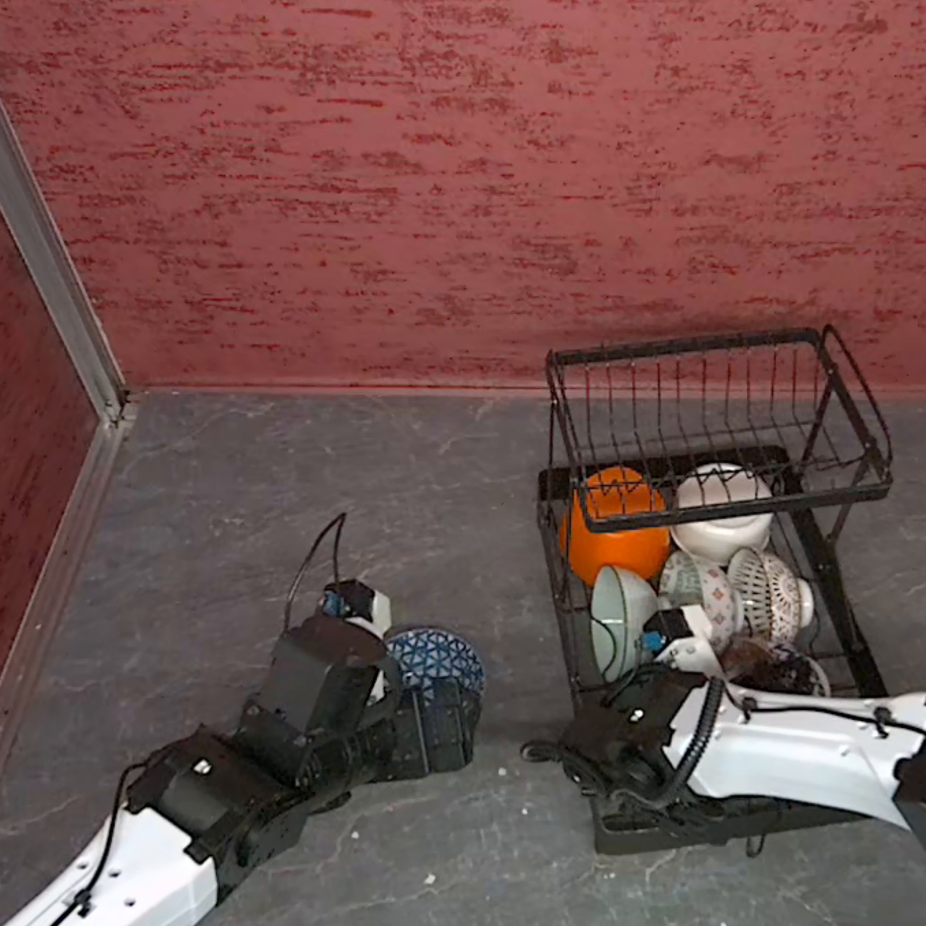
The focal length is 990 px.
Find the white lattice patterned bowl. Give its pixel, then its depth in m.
(770, 604), 0.922 m
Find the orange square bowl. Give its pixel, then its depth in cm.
(646, 555), 101.2 cm
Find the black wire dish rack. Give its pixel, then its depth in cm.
(646, 440), 92.7 cm
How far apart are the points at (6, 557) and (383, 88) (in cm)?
62.5
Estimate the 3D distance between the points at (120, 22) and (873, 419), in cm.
77.2
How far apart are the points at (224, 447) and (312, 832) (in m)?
0.497
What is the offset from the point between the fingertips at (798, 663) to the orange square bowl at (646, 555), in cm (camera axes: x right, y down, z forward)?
-11.4, -8.3, 15.9
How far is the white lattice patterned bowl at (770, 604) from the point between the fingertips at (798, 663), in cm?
8.1
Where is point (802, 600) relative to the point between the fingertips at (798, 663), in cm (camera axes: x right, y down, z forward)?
2.9, -4.3, 9.7
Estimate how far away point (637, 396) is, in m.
0.924
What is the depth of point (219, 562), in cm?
107.2
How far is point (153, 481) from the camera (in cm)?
115.7
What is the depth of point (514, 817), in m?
0.896
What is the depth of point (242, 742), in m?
0.607
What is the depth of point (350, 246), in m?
1.099
